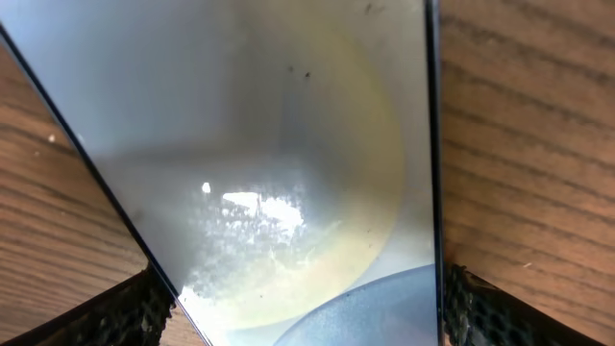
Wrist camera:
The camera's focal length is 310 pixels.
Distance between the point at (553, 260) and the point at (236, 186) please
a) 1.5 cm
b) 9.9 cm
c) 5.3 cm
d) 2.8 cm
b

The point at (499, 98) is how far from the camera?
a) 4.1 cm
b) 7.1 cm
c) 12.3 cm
b

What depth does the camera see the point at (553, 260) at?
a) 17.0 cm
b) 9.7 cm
b

